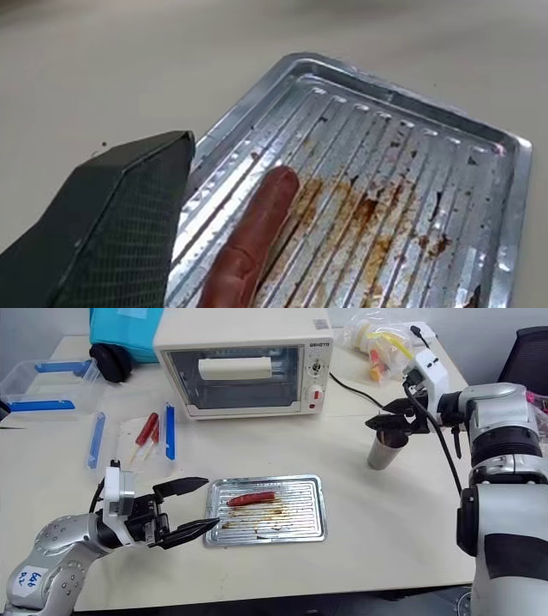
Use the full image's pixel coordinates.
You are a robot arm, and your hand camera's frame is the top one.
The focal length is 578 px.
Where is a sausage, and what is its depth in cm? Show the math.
Position in the image: (241, 264)
Endpoints: (213, 264), (259, 283)
Size in pixels = √((259 − 213)² + (283 − 264)²) = 50 px
True size ≈ 1.8 cm
Distance from the camera = focal length × true size ÷ size in pixels = 578 × 1.8 ÷ 50 = 20.8 cm
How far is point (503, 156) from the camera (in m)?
0.294
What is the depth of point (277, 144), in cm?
27.9
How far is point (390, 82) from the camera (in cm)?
32.8
